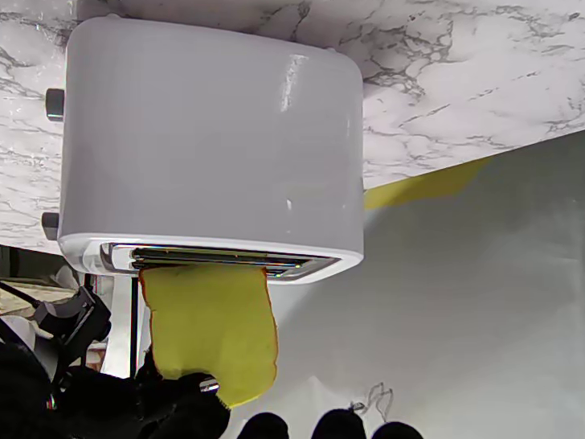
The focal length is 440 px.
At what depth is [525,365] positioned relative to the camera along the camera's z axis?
0.643 m

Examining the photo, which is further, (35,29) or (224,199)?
(35,29)

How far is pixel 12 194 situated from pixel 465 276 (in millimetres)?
723

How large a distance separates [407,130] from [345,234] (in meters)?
0.227

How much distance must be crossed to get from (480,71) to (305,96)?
17.1 centimetres

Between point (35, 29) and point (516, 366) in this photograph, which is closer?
point (35, 29)

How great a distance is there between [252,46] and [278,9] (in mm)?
31

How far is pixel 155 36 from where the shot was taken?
0.292 meters

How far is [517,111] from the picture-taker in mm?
474

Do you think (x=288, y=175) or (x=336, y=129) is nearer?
(x=288, y=175)

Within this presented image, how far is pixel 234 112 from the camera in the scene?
0.299m

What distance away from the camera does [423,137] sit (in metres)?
0.517

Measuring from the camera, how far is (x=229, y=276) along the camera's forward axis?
362mm

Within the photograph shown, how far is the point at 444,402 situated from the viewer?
0.682 m

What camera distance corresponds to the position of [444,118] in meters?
0.482

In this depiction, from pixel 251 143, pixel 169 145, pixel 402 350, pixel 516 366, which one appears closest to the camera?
pixel 169 145

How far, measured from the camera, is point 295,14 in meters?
0.329

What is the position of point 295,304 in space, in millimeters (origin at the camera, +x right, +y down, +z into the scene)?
(4, 187, 968)

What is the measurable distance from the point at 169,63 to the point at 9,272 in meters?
1.605

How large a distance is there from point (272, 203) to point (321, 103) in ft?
0.285

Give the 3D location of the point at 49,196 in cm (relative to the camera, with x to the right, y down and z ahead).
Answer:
(-37.3, -3.7, 62.9)

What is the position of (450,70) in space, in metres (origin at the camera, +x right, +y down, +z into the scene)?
(0.127, -0.122, 0.407)

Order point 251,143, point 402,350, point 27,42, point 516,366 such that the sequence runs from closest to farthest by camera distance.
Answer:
1. point 251,143
2. point 27,42
3. point 516,366
4. point 402,350
